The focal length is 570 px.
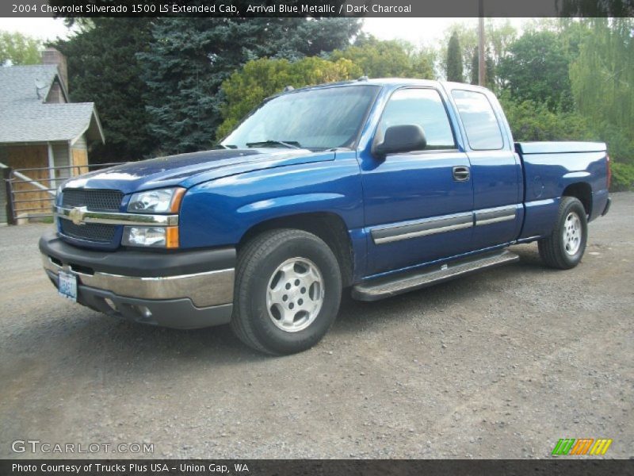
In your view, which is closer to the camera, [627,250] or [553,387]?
[553,387]

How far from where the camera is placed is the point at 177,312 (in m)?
3.38

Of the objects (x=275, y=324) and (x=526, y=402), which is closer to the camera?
(x=526, y=402)

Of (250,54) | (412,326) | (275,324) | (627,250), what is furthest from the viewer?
(250,54)

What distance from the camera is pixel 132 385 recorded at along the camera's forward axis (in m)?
3.45

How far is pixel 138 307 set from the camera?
3.43 m

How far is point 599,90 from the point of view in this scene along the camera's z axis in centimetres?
2219

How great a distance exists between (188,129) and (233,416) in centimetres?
2188

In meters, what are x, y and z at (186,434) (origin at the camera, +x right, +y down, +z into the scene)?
(-0.66, 0.99, 2.87)

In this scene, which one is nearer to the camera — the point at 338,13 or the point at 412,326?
the point at 412,326

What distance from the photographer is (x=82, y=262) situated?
3613mm

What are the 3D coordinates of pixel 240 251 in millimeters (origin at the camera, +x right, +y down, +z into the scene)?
(-497, 85, 3689)

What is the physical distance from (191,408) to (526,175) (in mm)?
4019

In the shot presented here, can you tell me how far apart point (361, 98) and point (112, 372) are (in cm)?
275

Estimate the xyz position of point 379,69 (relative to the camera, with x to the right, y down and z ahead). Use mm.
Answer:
(1979, -5358, 18047)

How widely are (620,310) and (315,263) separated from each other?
2.76 meters

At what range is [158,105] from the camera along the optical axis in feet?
82.7

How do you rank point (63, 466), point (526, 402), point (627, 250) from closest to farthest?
point (63, 466)
point (526, 402)
point (627, 250)

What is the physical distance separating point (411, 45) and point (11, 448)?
6614 cm

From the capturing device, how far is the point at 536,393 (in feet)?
10.7

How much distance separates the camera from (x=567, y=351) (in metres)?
3.90

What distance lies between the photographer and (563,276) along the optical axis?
20.0ft

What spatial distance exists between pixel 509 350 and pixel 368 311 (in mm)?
1354
